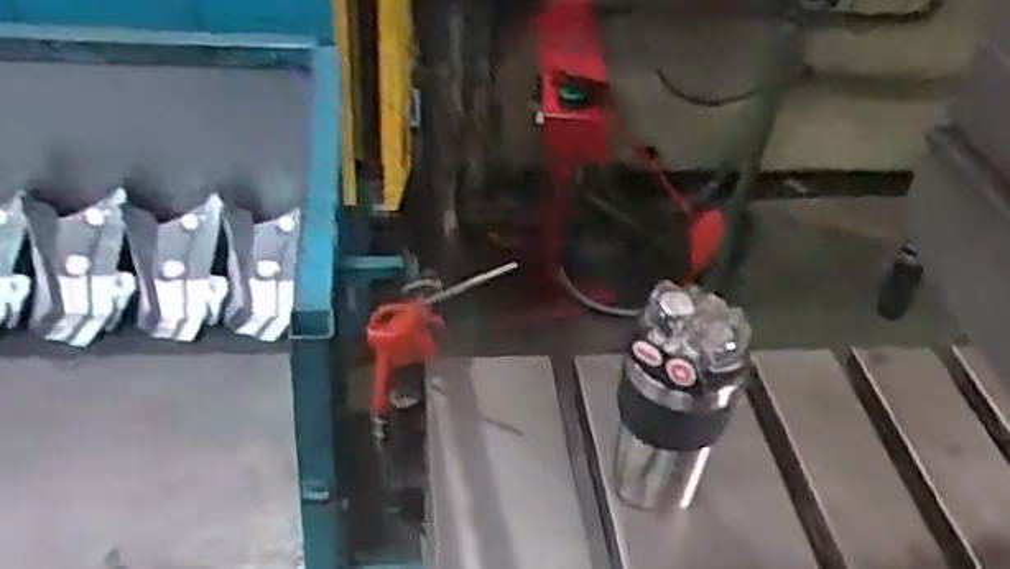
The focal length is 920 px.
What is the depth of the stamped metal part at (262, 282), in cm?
132.2
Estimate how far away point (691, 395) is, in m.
0.64
